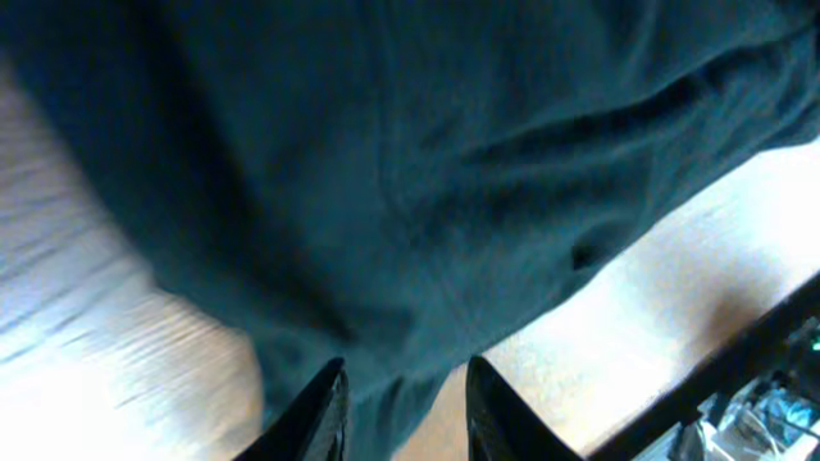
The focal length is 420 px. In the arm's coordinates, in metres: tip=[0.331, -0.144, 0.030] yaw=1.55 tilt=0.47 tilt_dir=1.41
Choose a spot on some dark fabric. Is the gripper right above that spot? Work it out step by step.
Dark fabric: at (379, 167)
Going straight down, the gripper lands at: (347, 279)
Error right in the picture ≈ 0.012 m
Error up in the picture ≈ 0.034 m
Picture right, in the arm's axes = (cos(yaw), sin(yaw)) = (cos(1.55), sin(1.55)) = (0.021, 1.000)
Picture up, in the arm's axes = (-sin(yaw), cos(yaw)) = (-1.000, 0.021)
Move = error right × picture right + error up × picture up = 0.012 × (0.021, 1.000) + 0.034 × (-1.000, 0.021) = (-0.034, 0.013) m
Goal = tip + move = (0.331, -0.144) + (-0.034, 0.013) = (0.297, -0.131) m
Distance to move = √((-0.034)² + 0.013²) = 0.036 m
Lined up (within 0.02 m)? 0.036 ≥ 0.02, so no
